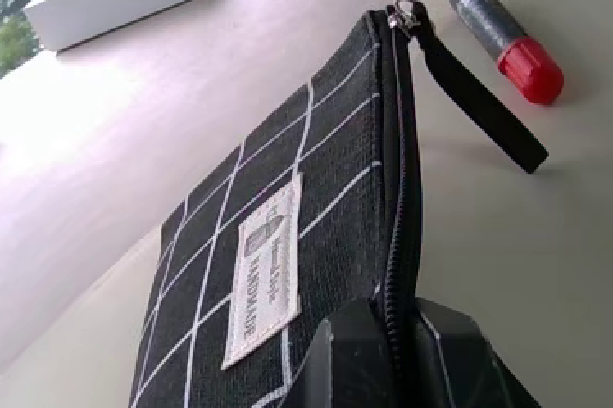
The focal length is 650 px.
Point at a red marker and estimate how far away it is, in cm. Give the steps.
Position in the image: (525, 63)
Opposite edges: (491, 54), (520, 26)
Size in pixels = √((520 − 491)² + (54 − 26)²) = 40 px
Real size ≈ 1.4 cm
Distance from the camera = focal length × real size ÷ size in pixels = 650 × 1.4 ÷ 40 = 22.7 cm
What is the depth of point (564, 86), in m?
0.24
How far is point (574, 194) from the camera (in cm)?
19.6
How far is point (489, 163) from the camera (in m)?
0.22
